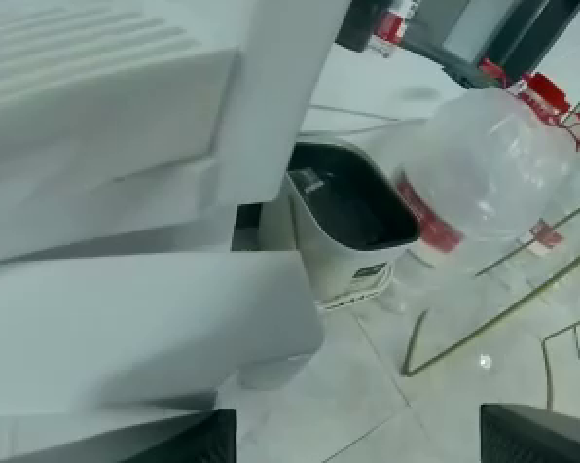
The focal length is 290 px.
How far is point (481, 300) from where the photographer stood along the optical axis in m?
0.690

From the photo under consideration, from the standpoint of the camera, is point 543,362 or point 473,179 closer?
point 473,179

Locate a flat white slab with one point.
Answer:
(76, 343)

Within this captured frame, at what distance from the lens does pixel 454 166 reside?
411 millimetres

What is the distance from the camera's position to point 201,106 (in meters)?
0.073

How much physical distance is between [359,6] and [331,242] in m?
0.405

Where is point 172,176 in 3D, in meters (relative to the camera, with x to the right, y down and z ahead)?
(-0.035, -0.017, 0.087)

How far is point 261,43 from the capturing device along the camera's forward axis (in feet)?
0.239

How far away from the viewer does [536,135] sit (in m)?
0.331

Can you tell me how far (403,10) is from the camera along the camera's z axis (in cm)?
46.6

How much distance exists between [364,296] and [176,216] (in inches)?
17.79

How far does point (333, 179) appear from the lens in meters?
0.579

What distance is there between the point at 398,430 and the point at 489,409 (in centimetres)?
46.4

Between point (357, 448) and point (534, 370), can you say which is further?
point (534, 370)

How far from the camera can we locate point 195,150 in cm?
8.5

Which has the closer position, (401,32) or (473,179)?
(473,179)

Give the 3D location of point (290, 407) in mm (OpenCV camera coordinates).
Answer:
(-7, 273, 413)

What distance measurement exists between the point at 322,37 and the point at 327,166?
50.7 centimetres
